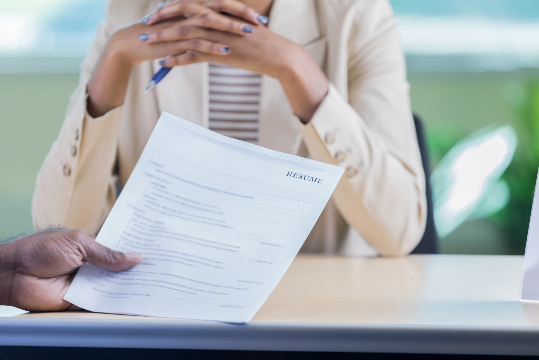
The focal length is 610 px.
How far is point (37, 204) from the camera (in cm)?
106.1
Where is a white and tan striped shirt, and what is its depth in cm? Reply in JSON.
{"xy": [234, 102], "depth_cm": 114.1}
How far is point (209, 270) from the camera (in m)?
0.629
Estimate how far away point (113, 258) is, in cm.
64.2
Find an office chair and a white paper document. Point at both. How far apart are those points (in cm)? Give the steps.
Office chair: at (430, 228), depth ≈ 117.3 cm
White paper document: at (204, 227), depth ≈ 65.6 cm
Gap in the image plane ≈ 38.0 cm
Depth gap = 117.3 - 65.6 = 51.7 cm
Total distance = √(gap in the image plane² + depth gap²) = √(38.0² + 51.7²) = 64.2 cm
